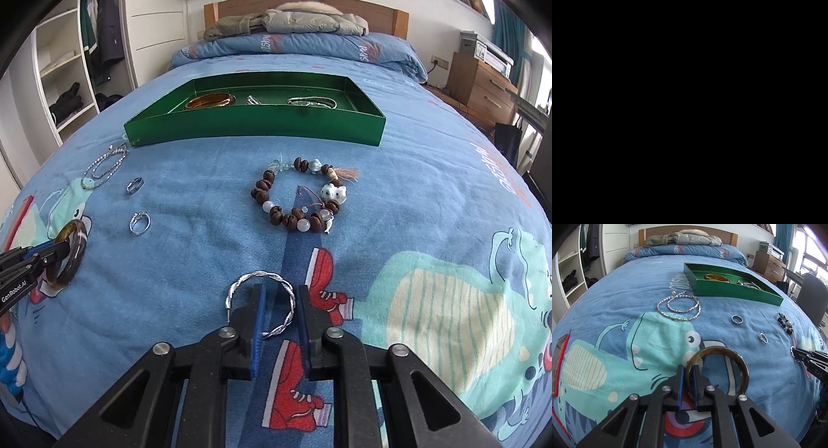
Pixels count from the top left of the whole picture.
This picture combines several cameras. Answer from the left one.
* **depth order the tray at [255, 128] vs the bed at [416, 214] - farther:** the tray
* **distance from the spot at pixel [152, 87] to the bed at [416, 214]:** 822 millimetres
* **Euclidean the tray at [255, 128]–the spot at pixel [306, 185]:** 94 millimetres
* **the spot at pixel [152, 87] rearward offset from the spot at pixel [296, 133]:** 345 millimetres
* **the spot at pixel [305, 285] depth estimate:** 106 millimetres
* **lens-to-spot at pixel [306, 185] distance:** 153 millimetres
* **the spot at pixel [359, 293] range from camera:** 106 millimetres
